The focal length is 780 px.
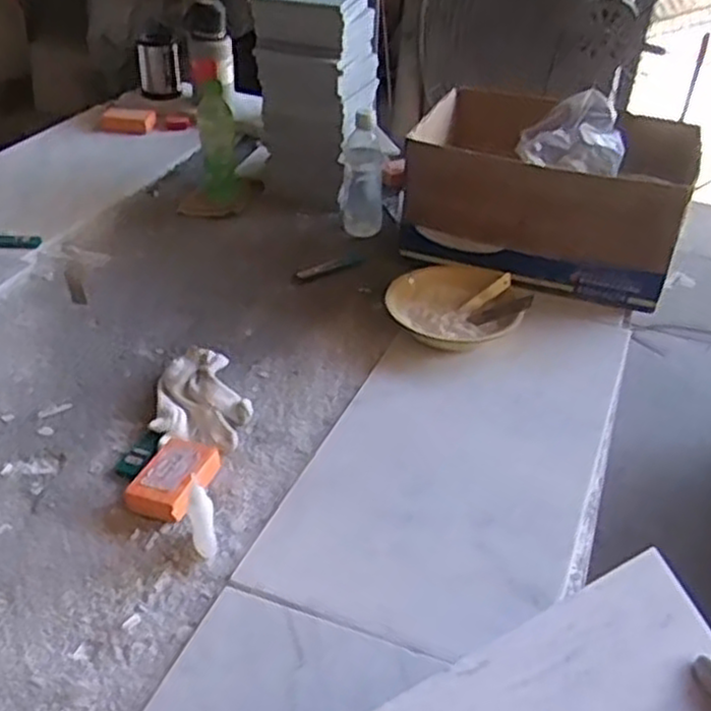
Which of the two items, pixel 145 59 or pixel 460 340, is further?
pixel 145 59

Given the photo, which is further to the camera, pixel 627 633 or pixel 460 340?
pixel 460 340

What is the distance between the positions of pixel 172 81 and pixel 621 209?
1.158 meters

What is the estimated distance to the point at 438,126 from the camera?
1220 millimetres

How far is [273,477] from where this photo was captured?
89.0 centimetres

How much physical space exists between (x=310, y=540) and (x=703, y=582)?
1560 millimetres

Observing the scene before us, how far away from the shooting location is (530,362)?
1027 millimetres

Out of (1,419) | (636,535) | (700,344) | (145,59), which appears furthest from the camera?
(700,344)

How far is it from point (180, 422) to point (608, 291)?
630 millimetres

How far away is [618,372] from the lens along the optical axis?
1026 millimetres

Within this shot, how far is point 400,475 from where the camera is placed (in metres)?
0.874

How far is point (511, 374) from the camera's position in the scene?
3.313ft

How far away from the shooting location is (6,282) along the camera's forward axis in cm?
119.2

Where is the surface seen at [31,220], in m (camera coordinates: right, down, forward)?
(-0.521, -0.218, 1.304)

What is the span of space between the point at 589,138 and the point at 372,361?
1.465 ft

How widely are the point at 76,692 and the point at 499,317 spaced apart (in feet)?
2.175

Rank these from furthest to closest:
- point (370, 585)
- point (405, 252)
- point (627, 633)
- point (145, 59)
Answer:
1. point (145, 59)
2. point (405, 252)
3. point (370, 585)
4. point (627, 633)

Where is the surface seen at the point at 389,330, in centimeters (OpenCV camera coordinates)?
(4.7, -3.5, 108.3)

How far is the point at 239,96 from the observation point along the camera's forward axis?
1787 mm

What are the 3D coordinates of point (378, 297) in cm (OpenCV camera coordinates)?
(3.5, -8.5, 115.4)

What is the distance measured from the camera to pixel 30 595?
0.760 metres

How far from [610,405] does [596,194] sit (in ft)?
0.898

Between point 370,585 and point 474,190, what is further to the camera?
point 474,190
